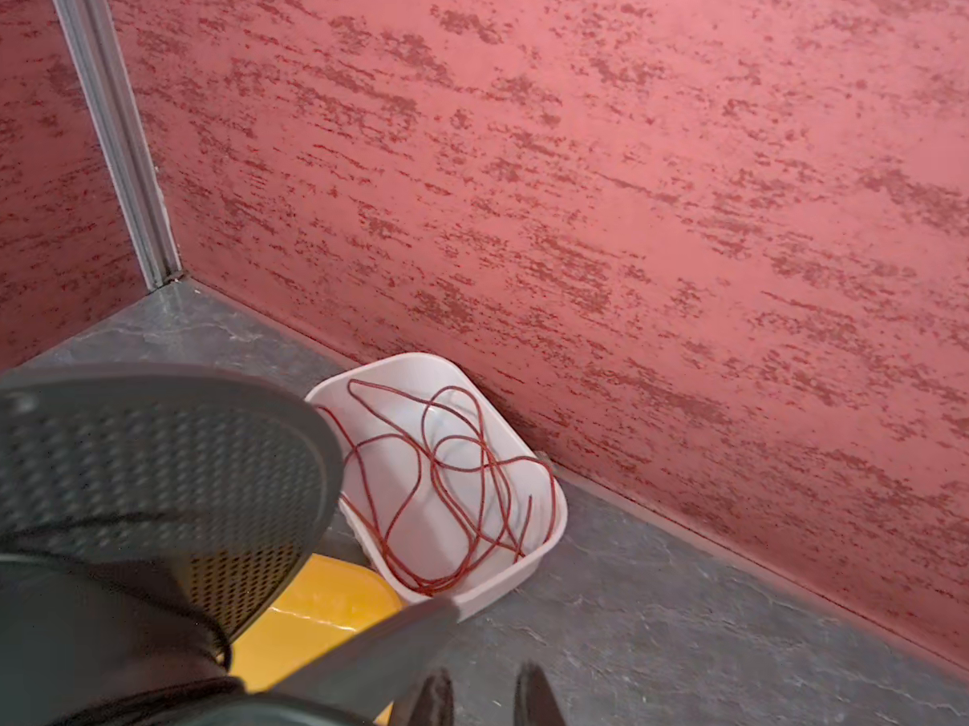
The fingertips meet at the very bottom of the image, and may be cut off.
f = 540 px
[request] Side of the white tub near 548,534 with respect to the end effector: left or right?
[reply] Right
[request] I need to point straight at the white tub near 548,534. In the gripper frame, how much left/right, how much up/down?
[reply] 61 mm to the right, 197 mm down
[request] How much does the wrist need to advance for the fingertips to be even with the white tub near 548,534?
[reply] 272 mm
